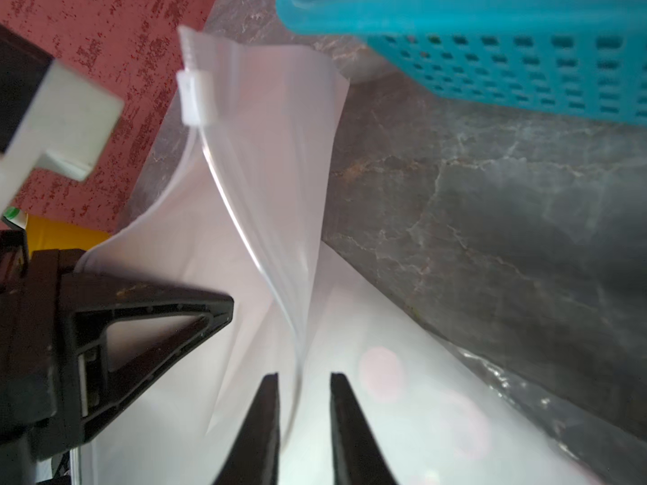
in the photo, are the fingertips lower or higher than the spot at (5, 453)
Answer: The fingertips are higher in the photo.
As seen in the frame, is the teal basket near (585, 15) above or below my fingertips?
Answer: In the frame, the teal basket near (585, 15) is above the fingertips.
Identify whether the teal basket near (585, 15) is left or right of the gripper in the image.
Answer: The answer is right.
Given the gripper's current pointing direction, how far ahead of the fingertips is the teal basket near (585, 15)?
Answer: The teal basket near (585, 15): 11 mm.
